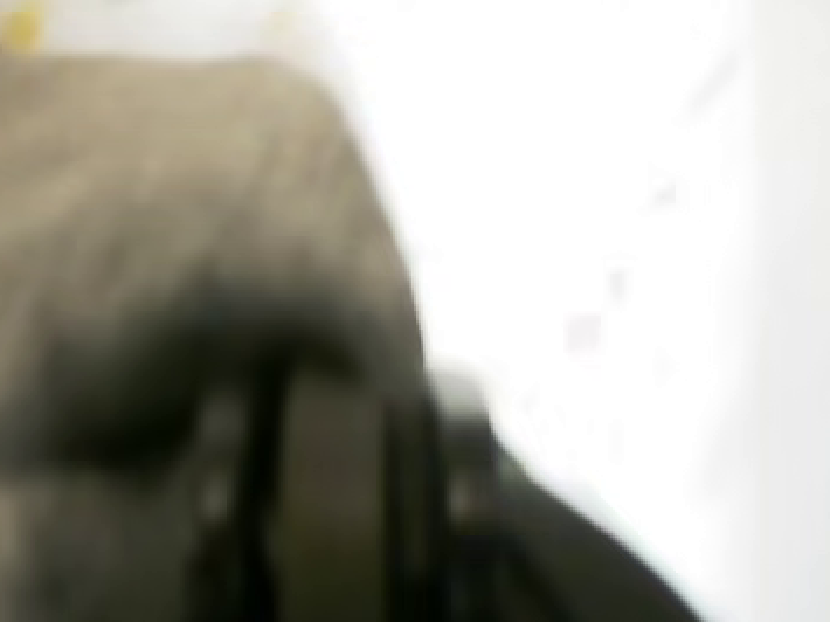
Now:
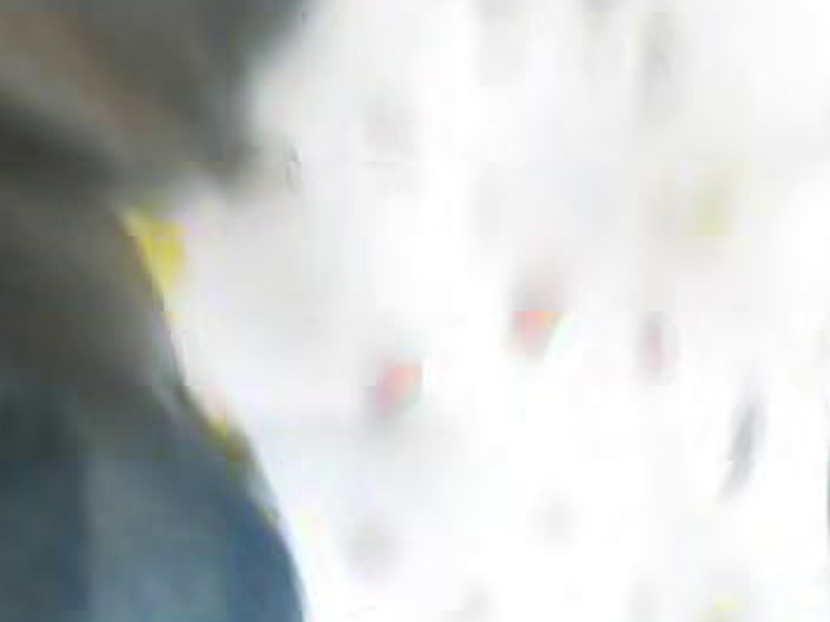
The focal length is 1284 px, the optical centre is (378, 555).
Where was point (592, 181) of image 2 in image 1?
hidden
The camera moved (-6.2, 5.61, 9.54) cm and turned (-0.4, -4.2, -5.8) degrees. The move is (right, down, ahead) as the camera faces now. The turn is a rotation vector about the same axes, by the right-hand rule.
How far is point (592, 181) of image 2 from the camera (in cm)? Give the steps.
In image 1: hidden, so can't triangulate
Estimated depth ≈ 18.9 cm
